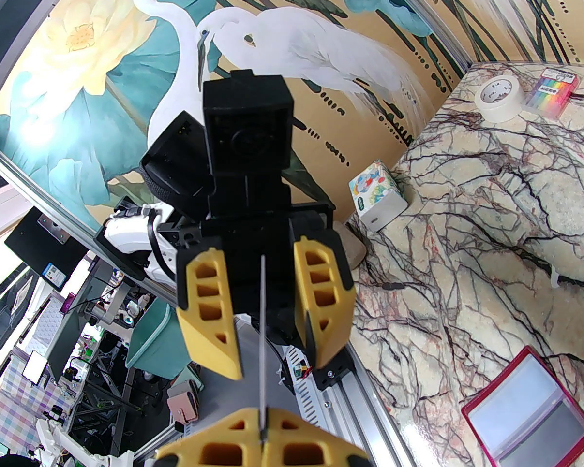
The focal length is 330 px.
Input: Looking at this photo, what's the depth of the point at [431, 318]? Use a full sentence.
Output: Seen from the camera, the point at [431, 318] lies at a depth of 40.4cm.
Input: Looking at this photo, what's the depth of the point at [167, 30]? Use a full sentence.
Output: Seen from the camera, the point at [167, 30] lies at a depth of 57.4cm.
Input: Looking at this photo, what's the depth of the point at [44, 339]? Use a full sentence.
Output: Seen from the camera, the point at [44, 339] lies at a depth of 289.6cm.
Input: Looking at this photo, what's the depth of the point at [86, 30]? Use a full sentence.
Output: Seen from the camera, the point at [86, 30] lies at a depth of 52.2cm.
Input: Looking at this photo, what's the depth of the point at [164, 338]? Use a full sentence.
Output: Seen from the camera, the point at [164, 338] lies at a depth of 83.5cm.
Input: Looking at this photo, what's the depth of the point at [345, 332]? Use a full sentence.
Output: Seen from the camera, the point at [345, 332] lies at a depth of 14.8cm.
